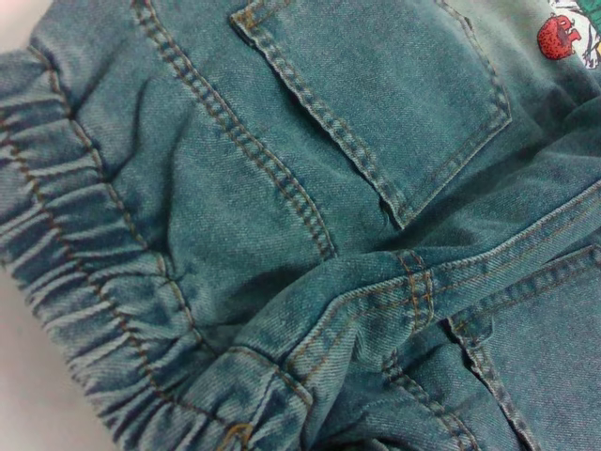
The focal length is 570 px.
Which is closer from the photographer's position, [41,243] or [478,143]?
[41,243]

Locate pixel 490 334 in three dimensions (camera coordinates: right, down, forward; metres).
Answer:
(0.088, 0.047, 0.259)

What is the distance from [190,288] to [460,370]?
4.81 inches

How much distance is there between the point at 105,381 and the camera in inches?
7.12

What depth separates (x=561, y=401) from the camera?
0.879ft

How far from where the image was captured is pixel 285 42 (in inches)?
10.32

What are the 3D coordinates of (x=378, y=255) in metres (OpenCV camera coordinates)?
(0.034, 0.010, 0.228)

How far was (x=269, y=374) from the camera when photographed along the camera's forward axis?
18.6 centimetres

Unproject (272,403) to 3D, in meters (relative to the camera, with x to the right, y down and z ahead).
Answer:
(-0.007, 0.055, 0.182)

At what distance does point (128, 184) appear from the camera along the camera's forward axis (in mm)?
201

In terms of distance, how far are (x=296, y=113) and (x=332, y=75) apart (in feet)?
0.091

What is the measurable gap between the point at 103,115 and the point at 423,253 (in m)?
0.133

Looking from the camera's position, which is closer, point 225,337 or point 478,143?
point 225,337

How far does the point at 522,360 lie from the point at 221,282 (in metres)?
0.148

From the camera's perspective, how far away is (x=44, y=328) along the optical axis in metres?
0.182

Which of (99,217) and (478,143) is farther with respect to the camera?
(478,143)

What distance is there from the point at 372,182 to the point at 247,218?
68 millimetres

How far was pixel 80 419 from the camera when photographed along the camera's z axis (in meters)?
0.184

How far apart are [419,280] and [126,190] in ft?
0.374

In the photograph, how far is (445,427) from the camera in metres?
0.228

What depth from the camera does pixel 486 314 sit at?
0.263 metres
